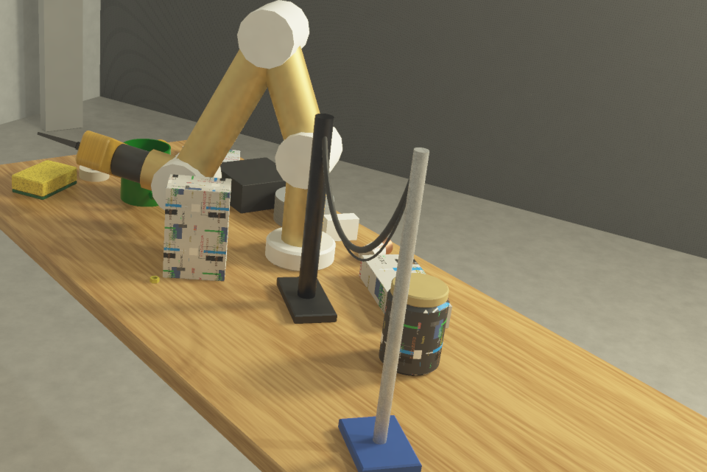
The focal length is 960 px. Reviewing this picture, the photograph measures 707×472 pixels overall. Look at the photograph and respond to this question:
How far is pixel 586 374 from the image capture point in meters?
1.39

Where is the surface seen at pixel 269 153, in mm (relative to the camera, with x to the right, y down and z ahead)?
(-397, -393, 4577)

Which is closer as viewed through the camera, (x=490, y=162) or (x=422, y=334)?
(x=422, y=334)

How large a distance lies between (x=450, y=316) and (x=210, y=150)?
470mm

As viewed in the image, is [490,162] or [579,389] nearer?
[579,389]

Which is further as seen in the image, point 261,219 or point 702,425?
point 261,219

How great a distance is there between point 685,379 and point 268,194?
1786 mm

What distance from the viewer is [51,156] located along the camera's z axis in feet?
13.81

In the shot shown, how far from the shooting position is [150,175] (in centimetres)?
159.9

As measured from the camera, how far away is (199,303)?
1.46 meters

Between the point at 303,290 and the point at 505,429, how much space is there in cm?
39.5

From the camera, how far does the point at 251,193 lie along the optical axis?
1.79m

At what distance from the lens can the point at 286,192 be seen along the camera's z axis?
1581 millimetres

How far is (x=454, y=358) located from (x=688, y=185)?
281.9 cm

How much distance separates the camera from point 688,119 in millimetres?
3822

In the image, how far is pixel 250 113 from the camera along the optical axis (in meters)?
1.55

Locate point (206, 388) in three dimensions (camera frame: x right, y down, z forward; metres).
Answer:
(-0.190, 0.197, 1.246)
